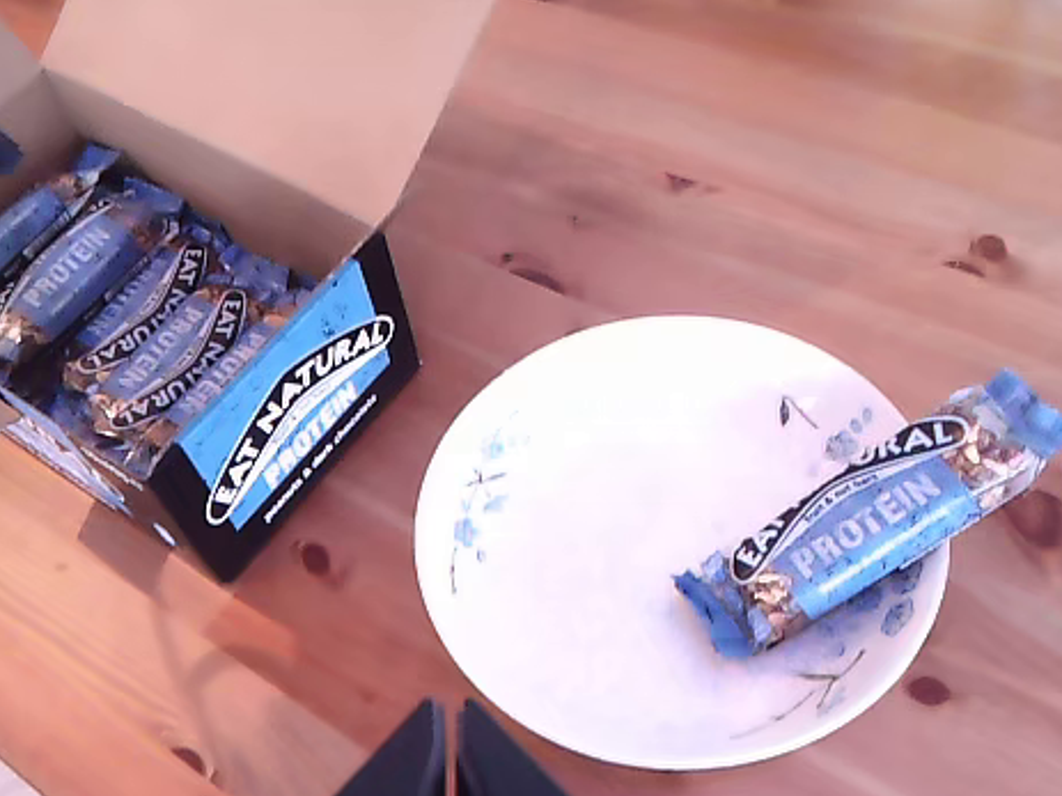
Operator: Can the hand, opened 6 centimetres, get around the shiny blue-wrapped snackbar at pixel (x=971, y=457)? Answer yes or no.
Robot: Yes
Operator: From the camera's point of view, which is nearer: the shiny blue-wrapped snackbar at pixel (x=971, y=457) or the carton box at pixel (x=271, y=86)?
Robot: shiny blue-wrapped snackbar
